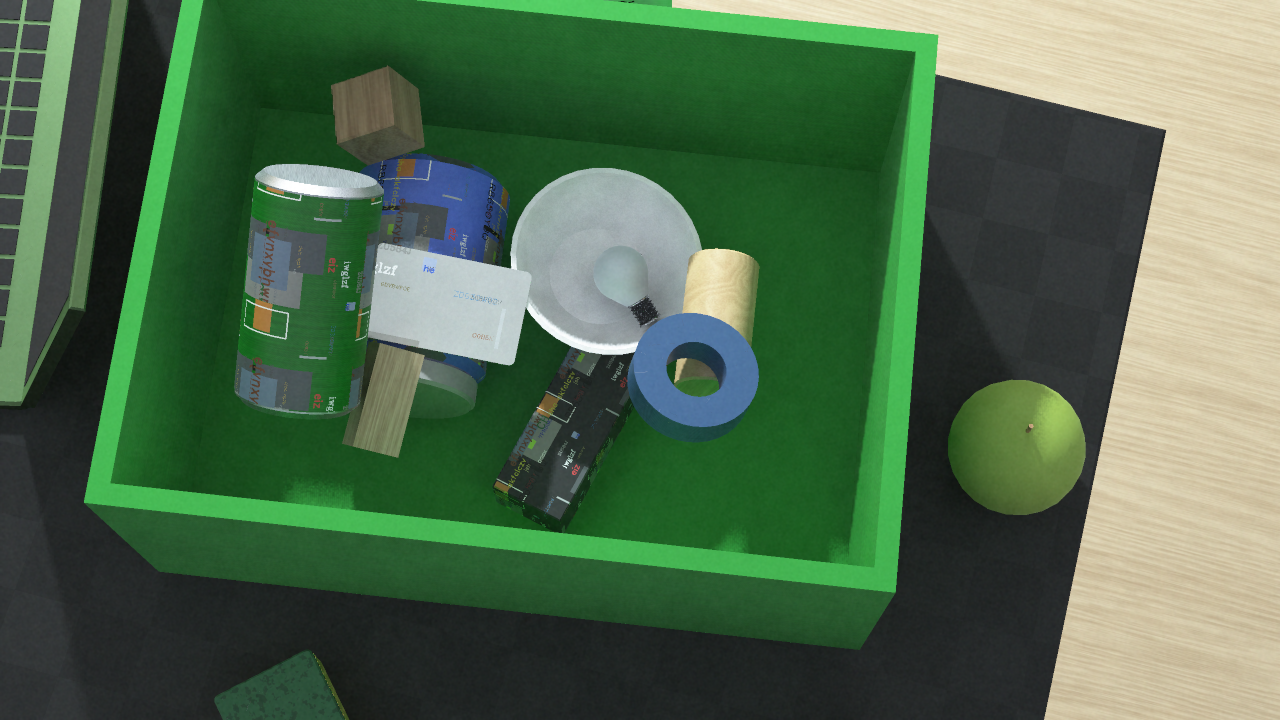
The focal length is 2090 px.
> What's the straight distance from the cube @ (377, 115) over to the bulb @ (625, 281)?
6.4 in
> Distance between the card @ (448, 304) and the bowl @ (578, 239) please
3.8 in
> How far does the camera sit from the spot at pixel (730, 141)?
48.8 in
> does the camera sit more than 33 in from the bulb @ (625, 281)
yes
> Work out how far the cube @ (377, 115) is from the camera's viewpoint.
44.9 in
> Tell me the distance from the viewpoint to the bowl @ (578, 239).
46.9 in
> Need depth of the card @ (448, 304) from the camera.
44.9 in
